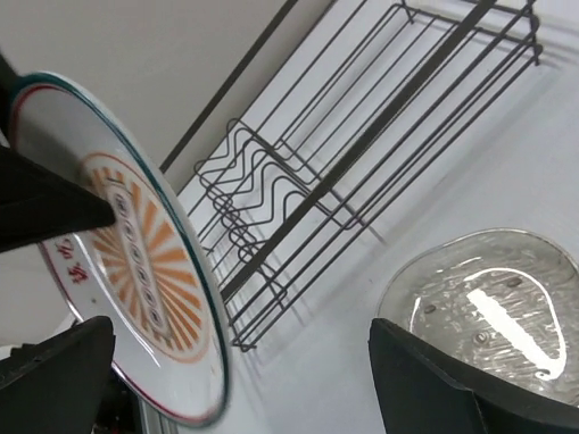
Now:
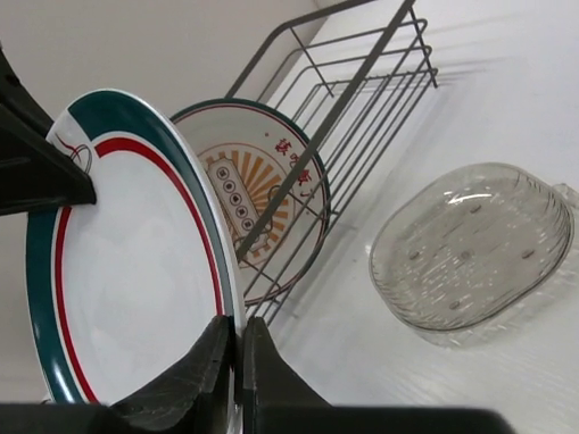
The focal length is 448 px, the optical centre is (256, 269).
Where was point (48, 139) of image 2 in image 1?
moved
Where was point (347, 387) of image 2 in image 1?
[327, 424]
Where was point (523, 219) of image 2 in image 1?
[559, 325]
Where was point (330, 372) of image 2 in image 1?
[317, 399]
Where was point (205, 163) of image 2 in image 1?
hidden
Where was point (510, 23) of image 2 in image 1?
out of view
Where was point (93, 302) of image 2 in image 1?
hidden
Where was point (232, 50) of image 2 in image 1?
out of view
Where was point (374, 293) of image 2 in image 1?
hidden
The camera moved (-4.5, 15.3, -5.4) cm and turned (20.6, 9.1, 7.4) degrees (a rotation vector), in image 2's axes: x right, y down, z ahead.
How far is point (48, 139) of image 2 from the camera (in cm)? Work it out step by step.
In image 1: it moved, so can't triangulate
Depth by eye ≈ 21.8 cm
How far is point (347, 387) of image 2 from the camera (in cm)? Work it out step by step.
In image 1: (327, 424)
Lens distortion: small
With the camera's turn undone = (327, 424) rotated by (-20.6, -9.1, -7.4) degrees = (297, 626)
Disparity in y = 626 − 387 = 239 px
Pixels from centre = 626 − 269 = 357 px
Depth = (focal length × move down − pixels from centre × move ahead) / disparity = (448 × 15.3 − 357 × (-5.4)) / 239 = (6854.4 − (-1927.8)) / 239 = 8782.2 / 239 = 36.7 cm
